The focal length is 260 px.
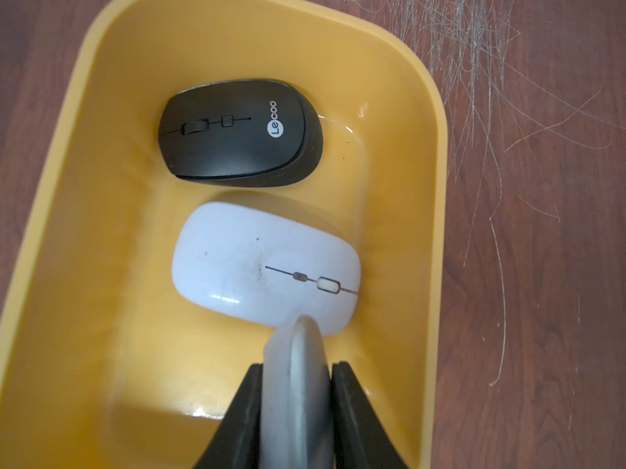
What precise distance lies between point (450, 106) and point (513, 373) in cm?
19.9

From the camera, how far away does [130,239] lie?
143 millimetres

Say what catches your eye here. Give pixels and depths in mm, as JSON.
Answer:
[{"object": "shallow yellow plastic storage box", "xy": [72, 203], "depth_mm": 101}, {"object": "matte black plastic mouse", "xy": [239, 133], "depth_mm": 143}]

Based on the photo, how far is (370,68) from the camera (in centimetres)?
14.3

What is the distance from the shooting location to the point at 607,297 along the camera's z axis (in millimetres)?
235

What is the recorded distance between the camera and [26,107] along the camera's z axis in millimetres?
148

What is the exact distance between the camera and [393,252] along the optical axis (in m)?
0.154

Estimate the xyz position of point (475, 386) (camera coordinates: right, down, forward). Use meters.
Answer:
(0.117, 0.102, 0.197)

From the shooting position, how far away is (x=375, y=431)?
68 mm

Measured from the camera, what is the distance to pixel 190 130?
14.4cm

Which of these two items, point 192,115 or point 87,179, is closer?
point 87,179

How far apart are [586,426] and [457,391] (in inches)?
4.56

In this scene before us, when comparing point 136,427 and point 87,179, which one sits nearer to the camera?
point 87,179

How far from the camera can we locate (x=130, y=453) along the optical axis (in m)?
0.139

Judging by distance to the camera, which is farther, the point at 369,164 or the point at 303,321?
the point at 369,164

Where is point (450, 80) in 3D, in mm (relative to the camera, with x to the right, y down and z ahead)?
(114, -119, 222)

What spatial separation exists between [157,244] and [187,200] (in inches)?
1.20

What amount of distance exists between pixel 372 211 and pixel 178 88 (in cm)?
13.9
